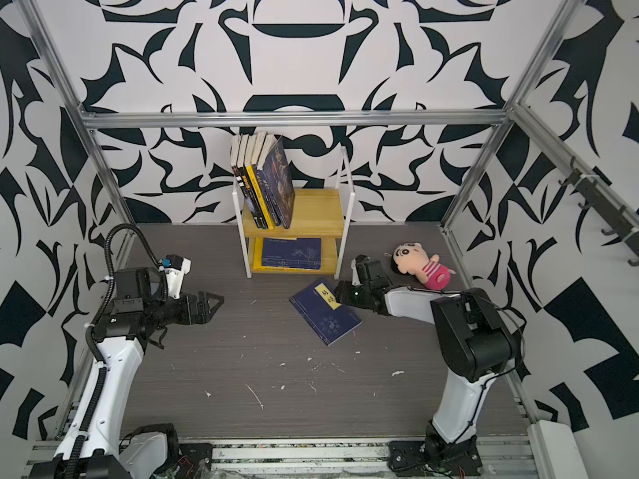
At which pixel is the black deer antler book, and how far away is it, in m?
(254, 200), 0.860 m
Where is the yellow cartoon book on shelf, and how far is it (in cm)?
(258, 264), 106.3 cm
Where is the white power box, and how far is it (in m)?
(561, 466), 0.704 m
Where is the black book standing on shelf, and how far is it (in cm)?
(237, 170), 80.0 cm
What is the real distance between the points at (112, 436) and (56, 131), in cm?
81.6
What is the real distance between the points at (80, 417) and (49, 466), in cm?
5.9
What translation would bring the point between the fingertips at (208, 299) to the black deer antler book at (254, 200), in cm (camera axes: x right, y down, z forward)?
10.6, -24.7, 6.6
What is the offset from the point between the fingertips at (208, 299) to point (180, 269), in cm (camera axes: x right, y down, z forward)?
-4.5, -7.4, -7.6
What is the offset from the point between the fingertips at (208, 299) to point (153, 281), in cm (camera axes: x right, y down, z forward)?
-8.2, -5.1, -13.5
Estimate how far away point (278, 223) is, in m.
0.930
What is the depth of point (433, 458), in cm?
67.2
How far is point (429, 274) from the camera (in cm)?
103.0
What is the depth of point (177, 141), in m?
1.037
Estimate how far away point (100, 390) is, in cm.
46.0
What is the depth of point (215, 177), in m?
1.138
